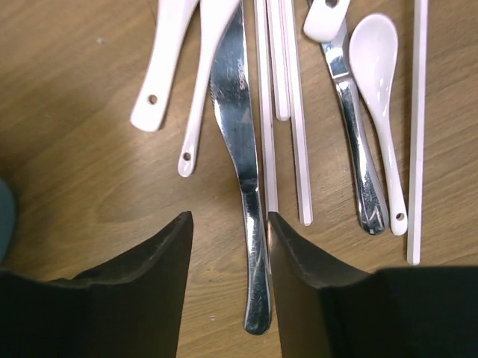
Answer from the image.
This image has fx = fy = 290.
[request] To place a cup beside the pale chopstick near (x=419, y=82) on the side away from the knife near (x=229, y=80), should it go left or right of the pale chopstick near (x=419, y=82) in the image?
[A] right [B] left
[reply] [A]
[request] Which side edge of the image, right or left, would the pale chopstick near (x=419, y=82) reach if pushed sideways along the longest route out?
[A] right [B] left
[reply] [B]
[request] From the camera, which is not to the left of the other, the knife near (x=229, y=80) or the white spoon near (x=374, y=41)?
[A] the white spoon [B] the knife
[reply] [A]
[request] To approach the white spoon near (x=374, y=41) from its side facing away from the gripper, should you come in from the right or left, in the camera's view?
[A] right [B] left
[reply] [A]
